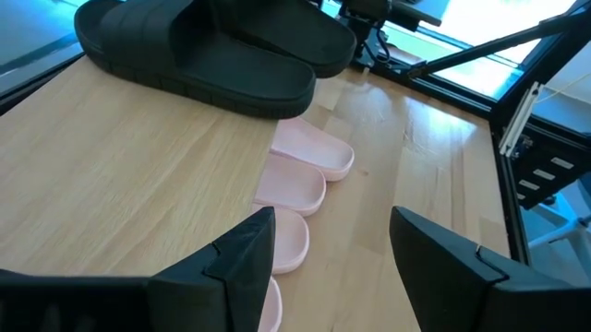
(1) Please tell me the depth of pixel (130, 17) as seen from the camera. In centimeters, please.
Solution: 27.2 centimeters.
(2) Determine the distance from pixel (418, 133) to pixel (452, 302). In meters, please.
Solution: 0.569 meters.
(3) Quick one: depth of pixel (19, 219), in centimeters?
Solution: 19.1 centimeters.
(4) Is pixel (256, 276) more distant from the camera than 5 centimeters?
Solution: Yes.
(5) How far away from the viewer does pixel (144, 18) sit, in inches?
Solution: 10.6 inches.
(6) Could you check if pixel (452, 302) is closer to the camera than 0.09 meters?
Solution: Yes.
